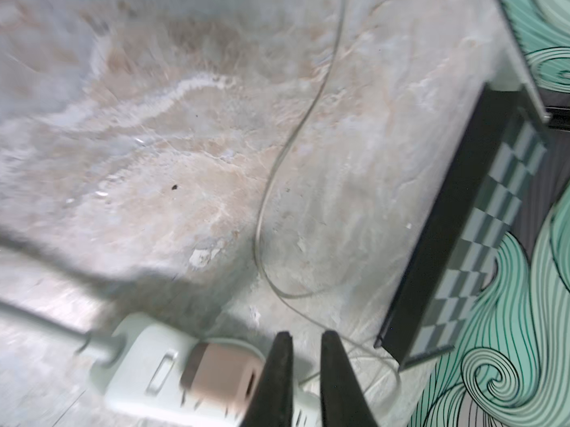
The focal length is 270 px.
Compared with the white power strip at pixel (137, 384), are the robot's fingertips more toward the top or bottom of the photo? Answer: Top
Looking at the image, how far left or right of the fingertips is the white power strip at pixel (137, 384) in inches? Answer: 3.4 to the left
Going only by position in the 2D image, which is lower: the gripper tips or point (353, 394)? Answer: Point (353, 394)
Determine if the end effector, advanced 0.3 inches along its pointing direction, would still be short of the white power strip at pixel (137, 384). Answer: Yes
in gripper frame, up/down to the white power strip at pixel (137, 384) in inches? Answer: 2.3 down
